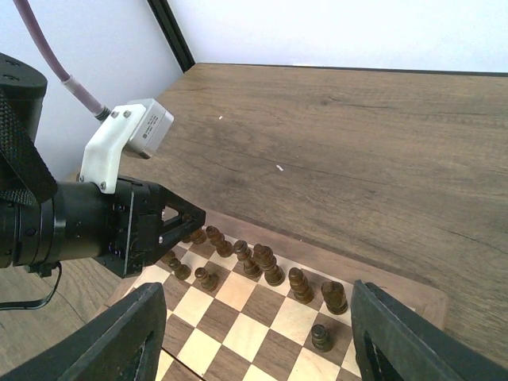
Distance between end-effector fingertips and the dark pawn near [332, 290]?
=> 14.4 cm
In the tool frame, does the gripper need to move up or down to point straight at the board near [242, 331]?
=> down
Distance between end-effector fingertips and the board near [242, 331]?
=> 18.5 cm
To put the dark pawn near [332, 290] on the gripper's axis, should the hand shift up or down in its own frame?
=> down
